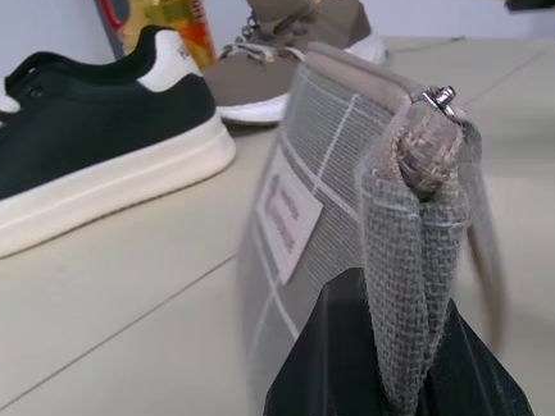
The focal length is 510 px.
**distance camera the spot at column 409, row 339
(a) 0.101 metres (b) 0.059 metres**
b

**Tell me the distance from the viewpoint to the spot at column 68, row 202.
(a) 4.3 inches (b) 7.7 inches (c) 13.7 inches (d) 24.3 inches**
c

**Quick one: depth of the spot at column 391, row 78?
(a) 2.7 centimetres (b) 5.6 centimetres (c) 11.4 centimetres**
c

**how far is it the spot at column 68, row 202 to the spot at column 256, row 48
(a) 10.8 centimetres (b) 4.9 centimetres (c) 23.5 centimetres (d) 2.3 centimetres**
c

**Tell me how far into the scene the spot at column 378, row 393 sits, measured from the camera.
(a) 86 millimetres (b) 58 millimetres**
b

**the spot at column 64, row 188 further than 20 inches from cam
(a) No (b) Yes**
a

